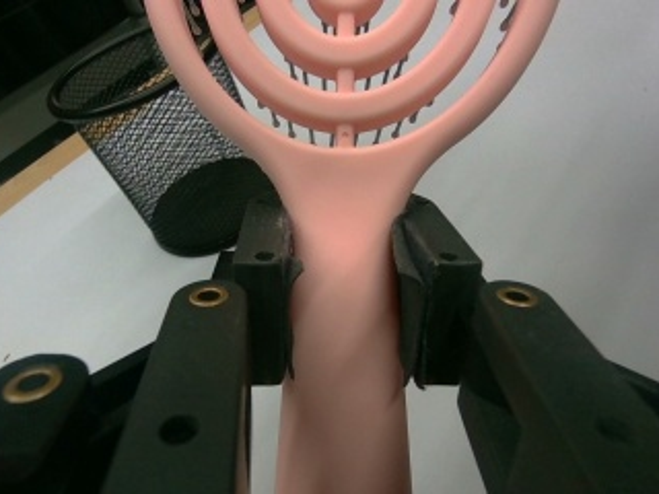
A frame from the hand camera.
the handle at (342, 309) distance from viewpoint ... 77 millimeters
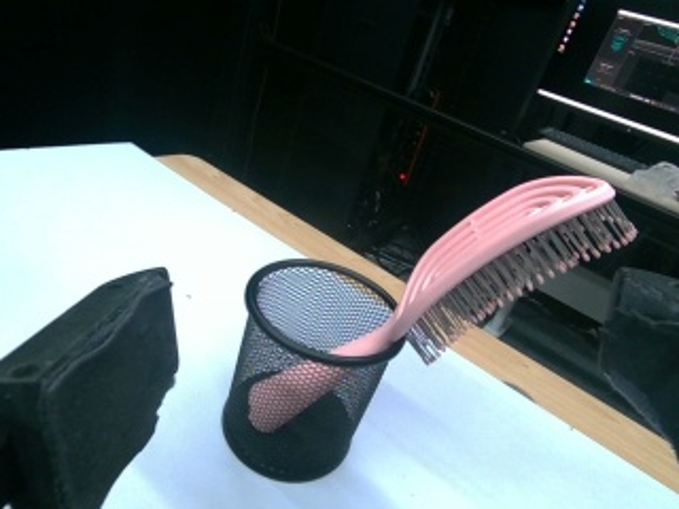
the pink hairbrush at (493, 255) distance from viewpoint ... 191 millimeters
